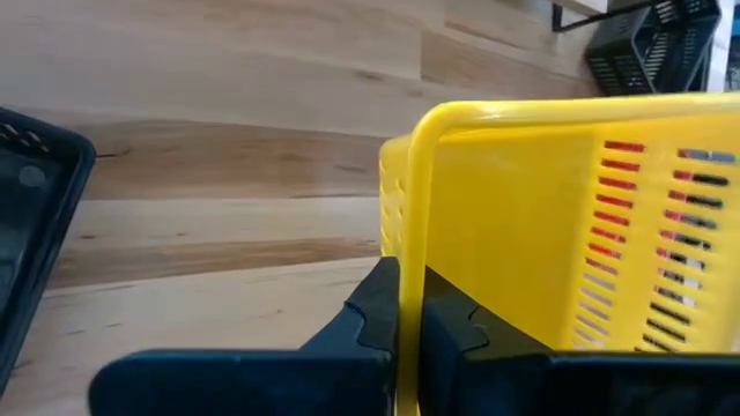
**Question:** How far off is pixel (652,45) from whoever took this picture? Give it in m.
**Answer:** 0.443m

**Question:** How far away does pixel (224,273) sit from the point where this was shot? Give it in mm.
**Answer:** 229mm

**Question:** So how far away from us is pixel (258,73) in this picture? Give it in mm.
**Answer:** 226mm

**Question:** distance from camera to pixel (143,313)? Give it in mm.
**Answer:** 210mm

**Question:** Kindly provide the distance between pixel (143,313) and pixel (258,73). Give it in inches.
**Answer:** 6.1in

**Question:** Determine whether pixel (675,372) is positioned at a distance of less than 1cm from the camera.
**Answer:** No

